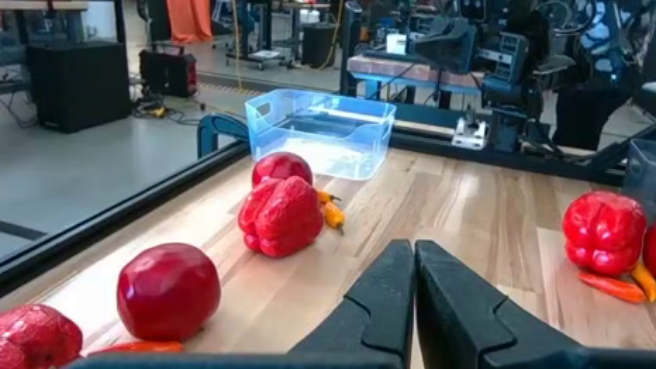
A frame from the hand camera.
Operator: From the spot at x=225, y=103, how far is the spot at x=611, y=279? Report lengths in centimetres. Roughly is fine. Spell it out.
Robot: four hundred two centimetres
Operator: In terms of distance from the camera, by what margin does the spot at x=154, y=117 exceed the spot at x=320, y=104? Report lengths in centimetres. Roughly is fine. Spell it out.
Robot: three hundred thirteen centimetres
Operator: Which is the more distant of the spot at x=386, y=62 and the spot at x=240, y=192?
Robot: the spot at x=386, y=62
Operator: Checking: how far is the spot at x=458, y=248 from my camera right now? Report lengths in centimetres. Roughly is fine. Spell it out.
Robot: forty-six centimetres
Operator: Find the depth of the spot at x=611, y=279. Report lengths in centimetres. Roughly is fine. Spell it out.
Robot: forty centimetres
